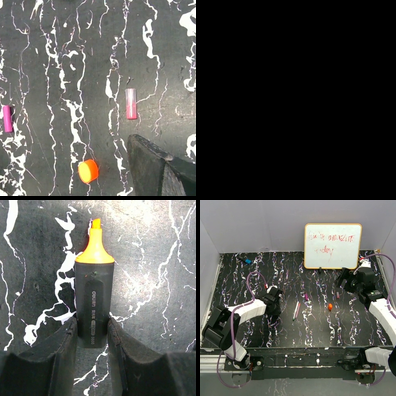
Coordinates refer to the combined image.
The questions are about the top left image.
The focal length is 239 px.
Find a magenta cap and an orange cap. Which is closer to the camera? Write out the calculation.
Magenta cap: at (7, 118), depth ≈ 37.6 cm
Orange cap: at (88, 171), depth ≈ 29.6 cm
Depths: 29.6 < 37.6
Closer: orange cap
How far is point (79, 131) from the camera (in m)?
0.337
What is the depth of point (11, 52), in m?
0.394
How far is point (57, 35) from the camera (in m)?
0.363
